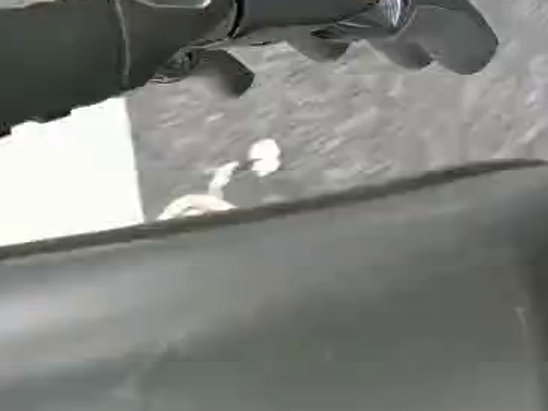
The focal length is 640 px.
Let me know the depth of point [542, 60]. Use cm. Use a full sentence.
Point [542, 60] is at a depth of 53.7 cm.
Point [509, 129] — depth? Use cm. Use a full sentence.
From where the picture was taken, point [509, 129] is about 57.7 cm away.
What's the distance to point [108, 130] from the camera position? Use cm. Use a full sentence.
Judging by eye, point [108, 130] is 109.4 cm from the camera.
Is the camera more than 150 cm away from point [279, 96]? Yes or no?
No.
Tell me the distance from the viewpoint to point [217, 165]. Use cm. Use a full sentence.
Along the camera's viewing axis, point [217, 165] is 90.8 cm out.
